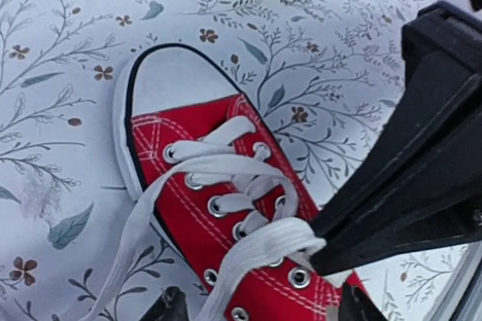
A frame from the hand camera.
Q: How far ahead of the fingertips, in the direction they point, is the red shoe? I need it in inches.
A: 2.2 in
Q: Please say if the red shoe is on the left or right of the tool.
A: Left
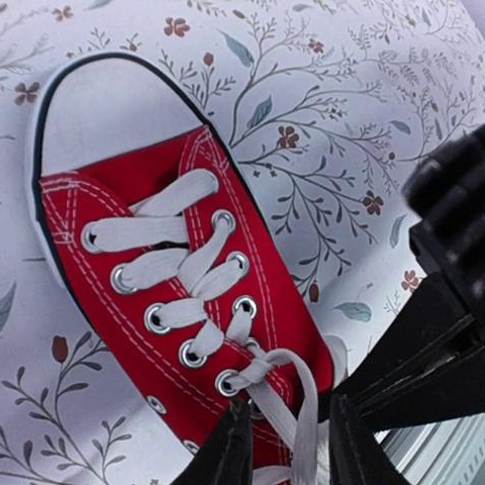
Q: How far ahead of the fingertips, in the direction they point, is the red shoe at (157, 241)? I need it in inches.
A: 1.3 in
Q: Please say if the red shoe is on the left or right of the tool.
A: Left
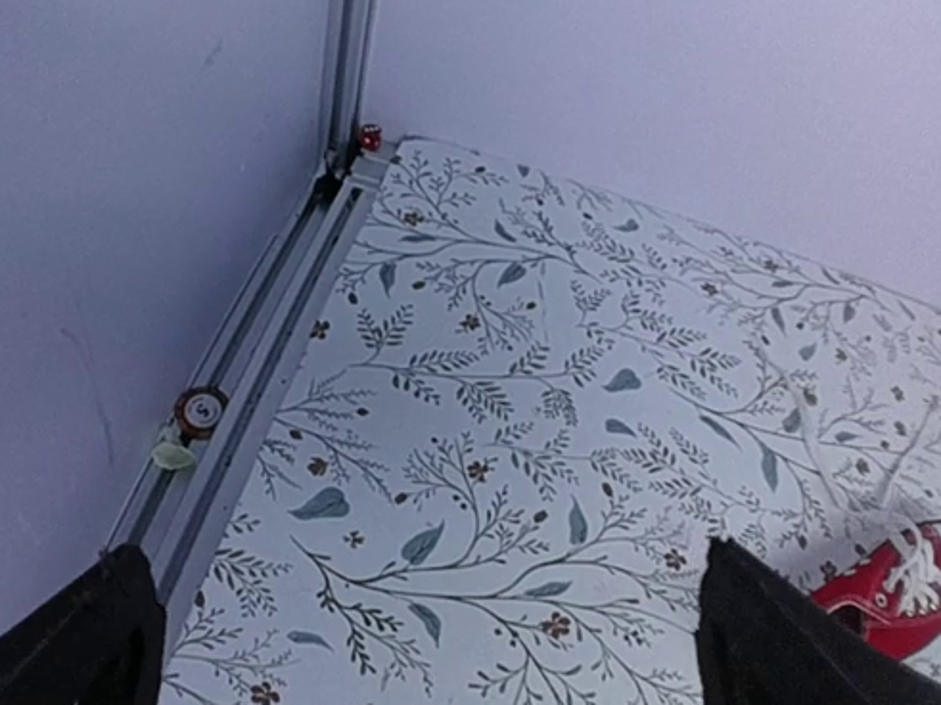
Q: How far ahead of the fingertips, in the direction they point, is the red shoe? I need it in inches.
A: 4.5 in
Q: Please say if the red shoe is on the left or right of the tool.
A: Right
